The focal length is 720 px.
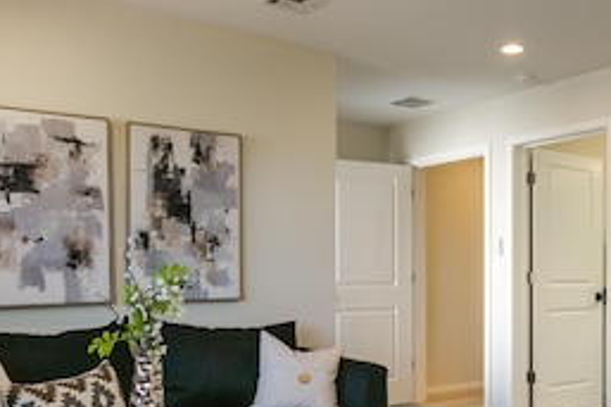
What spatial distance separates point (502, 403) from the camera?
5132 mm

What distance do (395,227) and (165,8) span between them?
2696 mm

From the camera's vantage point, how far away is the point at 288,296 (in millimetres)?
4273

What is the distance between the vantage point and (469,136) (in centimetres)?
564

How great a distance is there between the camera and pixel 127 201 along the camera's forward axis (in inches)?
151

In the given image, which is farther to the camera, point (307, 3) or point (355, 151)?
point (355, 151)

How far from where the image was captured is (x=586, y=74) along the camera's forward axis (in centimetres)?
470

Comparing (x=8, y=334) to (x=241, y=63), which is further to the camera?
(x=241, y=63)

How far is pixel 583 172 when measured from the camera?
5.51m

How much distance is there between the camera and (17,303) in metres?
3.52

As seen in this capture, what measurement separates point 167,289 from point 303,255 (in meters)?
2.08

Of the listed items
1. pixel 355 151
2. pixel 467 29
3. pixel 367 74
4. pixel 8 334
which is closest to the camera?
pixel 8 334

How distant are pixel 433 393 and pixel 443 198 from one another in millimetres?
1765

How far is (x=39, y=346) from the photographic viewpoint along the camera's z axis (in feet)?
10.8

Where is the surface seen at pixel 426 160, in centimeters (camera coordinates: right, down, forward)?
(104, -35, 602)

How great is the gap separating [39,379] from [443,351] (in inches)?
157

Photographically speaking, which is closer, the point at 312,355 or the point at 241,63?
the point at 312,355

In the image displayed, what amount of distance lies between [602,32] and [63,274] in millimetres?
3091

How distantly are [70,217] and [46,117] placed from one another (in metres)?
0.48

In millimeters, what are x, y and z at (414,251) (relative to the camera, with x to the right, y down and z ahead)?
(956, 416, 6076)

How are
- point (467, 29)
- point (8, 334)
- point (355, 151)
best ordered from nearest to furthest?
point (8, 334), point (467, 29), point (355, 151)

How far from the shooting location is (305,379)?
11.2ft

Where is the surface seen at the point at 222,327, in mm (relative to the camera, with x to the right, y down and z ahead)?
(-437, 692, 4020)
